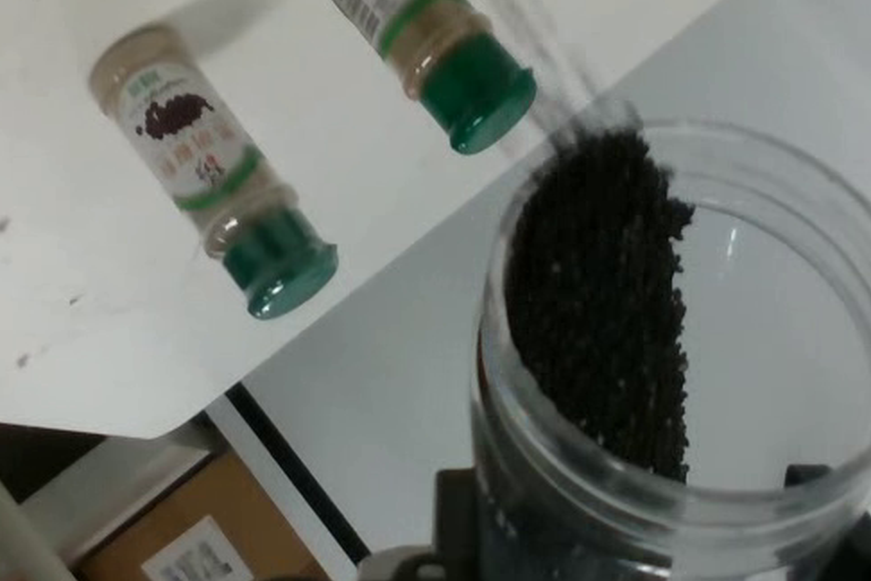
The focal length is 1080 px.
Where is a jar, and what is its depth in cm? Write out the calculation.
Position in the image: (146, 83)
Edge pixels: (118, 41), (307, 298)
Size in pixels = sqrt((307 - 118)**2 + (298 - 41)**2) = 319 px
True size ~ 10.6 cm
Depth = focal length * true size / size in pixels = 1080 * 10.6 / 319 = 35.9 cm
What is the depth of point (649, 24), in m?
0.749
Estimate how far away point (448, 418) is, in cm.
107.8
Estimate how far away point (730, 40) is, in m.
1.019
